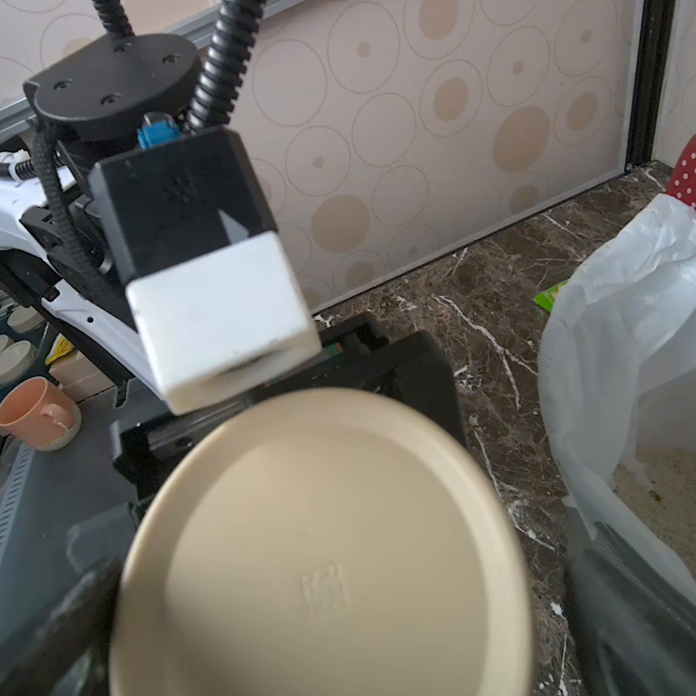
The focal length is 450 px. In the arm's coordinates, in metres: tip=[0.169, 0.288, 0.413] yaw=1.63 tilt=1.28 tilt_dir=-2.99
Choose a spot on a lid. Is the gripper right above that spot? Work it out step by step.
Lid: pixel (320, 570)
Spot straight below the gripper: (350, 578)
Gap right in the image ~ -0.002 m
Gap up in the image ~ -0.003 m
Image right, in the arm's axes = (cos(yaw), sin(yaw)) = (cos(1.63), sin(1.63)) = (-0.059, 0.998)
Image up, in the arm's axes = (-sin(yaw), cos(yaw)) = (-0.998, -0.059)
Move = gap right * image right + gap up * image up = -0.002 * (-0.059, 0.998) + (-0.003) * (-0.998, -0.059) = (0.003, -0.002) m
Goal = tip + move = (0.169, 0.288) + (0.003, -0.002) = (0.172, 0.286) m
Length of the move = sqrt(0.003**2 + (-0.002)**2) = 0.004 m
Lined up (within 0.02 m)? 0.004 < 0.02, so yes
